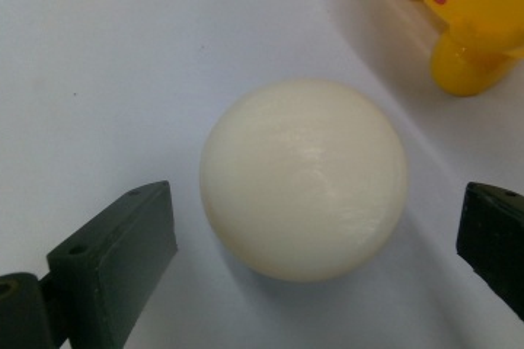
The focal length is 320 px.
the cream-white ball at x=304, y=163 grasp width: 6.2 cm
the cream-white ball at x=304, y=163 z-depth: 9.4 cm
